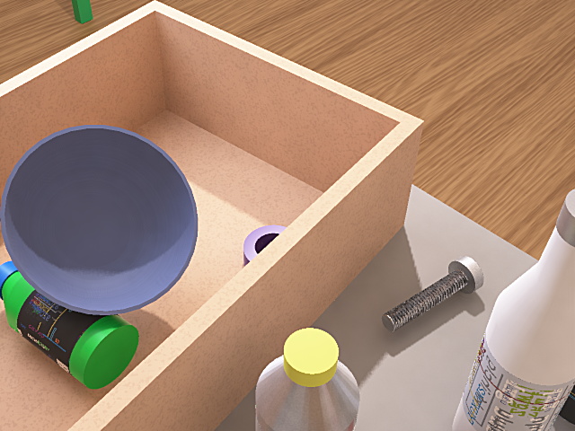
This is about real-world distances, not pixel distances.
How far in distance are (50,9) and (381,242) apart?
2.080m

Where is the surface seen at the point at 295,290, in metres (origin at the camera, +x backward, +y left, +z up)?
(-0.539, -0.006, -0.054)

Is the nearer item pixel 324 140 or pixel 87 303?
pixel 87 303

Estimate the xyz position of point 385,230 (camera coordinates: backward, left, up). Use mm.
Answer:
(-649, -85, -13)

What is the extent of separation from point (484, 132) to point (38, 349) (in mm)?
1655

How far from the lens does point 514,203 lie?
1.832 m

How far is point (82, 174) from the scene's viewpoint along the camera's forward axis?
0.580 meters

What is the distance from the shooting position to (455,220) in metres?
0.691

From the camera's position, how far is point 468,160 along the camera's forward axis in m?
1.942

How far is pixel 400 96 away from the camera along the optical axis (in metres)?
2.133

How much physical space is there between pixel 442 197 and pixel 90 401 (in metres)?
1.408

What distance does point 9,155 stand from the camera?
64.5 cm

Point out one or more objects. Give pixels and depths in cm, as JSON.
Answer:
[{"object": "bowl", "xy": [99, 219], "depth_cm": 58.3}, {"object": "bolt", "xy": [436, 293], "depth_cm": 60.3}]

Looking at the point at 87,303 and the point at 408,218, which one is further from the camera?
the point at 408,218

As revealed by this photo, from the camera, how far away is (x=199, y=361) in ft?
1.517

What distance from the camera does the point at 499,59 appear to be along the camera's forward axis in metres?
2.280

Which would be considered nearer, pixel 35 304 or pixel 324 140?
pixel 35 304

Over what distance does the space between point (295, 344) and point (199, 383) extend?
97 millimetres
